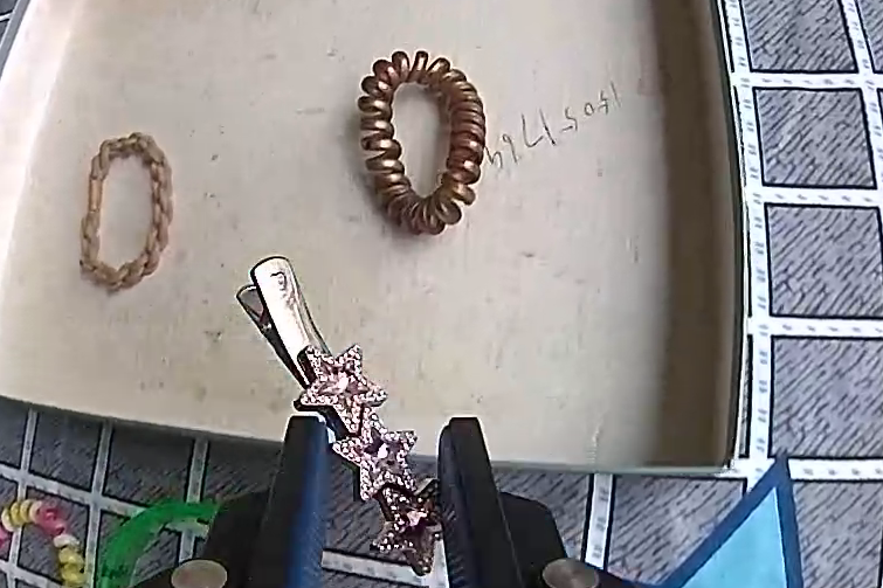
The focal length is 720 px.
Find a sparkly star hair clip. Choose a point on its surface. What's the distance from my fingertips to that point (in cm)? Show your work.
Where the fingertips would meet: pixel (383, 459), depth ≈ 12.9 cm
Sparkly star hair clip: pixel (336, 389), depth ≈ 12.9 cm
Ahead = object depth - fingertip depth = 12.9 - 12.9 = 0.0 cm
Right of the fingertips ≈ -0.9 cm
Down from the fingertips ≈ -1.3 cm
Total distance = √(ahead² + right² + down²) = √(0.0² + (-0.9)² + (-1.3)²) = 1.6 cm
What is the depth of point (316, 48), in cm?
26.0
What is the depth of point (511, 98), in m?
0.225
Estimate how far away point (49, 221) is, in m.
0.288
